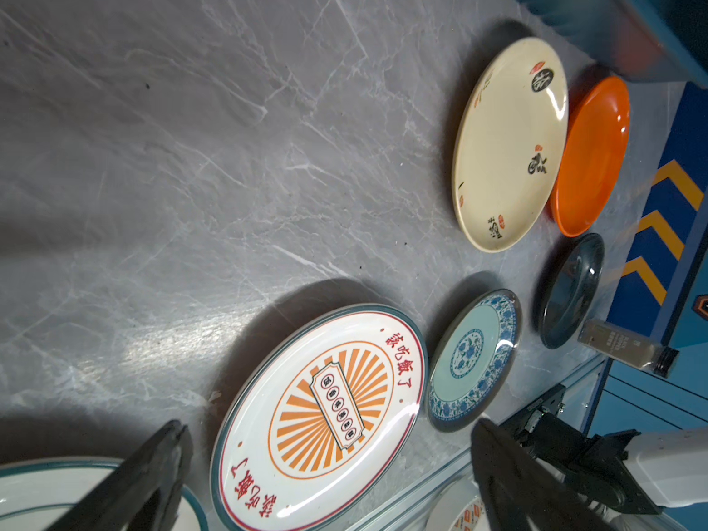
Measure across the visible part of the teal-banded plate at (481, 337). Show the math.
Physical size ≈ 15.0 cm
Opposite edges: (435, 427), (509, 291)
Apparent size = √((509 − 435)² + (427 − 291)²) = 155 px
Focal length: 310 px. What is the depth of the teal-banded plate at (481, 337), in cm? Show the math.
Depth = focal length × physical size ÷ apparent size = 310 × 15.0 ÷ 155 = 30.0 cm
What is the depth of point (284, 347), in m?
0.177
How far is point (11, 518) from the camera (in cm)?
13.5
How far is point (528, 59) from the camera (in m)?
0.233
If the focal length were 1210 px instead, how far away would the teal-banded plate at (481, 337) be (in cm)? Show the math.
Depth = focal length × physical size ÷ apparent size = 1210 × 15.0 ÷ 155 = 117.1 cm
